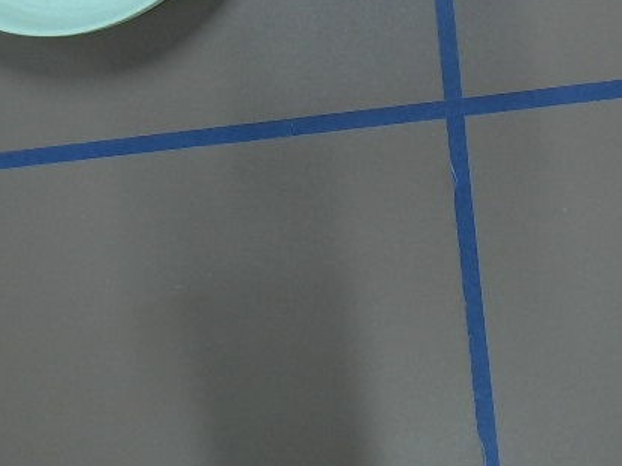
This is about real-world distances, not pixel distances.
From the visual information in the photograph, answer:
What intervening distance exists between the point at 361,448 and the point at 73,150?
245mm

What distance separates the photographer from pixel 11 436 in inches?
16.70

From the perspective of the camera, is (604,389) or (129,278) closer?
(604,389)

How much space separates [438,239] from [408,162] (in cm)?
4.7

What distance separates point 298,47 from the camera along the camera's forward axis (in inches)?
16.03

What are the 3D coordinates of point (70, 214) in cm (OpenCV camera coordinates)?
(-14.4, -1.1, 42.3)

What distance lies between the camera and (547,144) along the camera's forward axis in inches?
15.21

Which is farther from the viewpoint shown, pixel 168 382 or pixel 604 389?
pixel 168 382

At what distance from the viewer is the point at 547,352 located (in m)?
0.38

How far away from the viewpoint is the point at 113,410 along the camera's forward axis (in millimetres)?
416

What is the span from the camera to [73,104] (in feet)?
1.40

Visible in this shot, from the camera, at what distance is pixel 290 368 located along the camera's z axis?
0.40 m

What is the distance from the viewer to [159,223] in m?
0.42

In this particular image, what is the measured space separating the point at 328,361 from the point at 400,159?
12.3cm

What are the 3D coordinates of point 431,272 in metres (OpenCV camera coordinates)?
(0.068, 0.022, 0.393)

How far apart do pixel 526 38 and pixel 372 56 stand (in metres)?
0.09

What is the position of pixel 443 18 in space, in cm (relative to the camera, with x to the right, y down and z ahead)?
(7.6, -12.3, 39.6)

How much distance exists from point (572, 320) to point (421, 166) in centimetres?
12.0

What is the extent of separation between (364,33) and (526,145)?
0.11 meters

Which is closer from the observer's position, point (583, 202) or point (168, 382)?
point (583, 202)

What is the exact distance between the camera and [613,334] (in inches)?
14.90
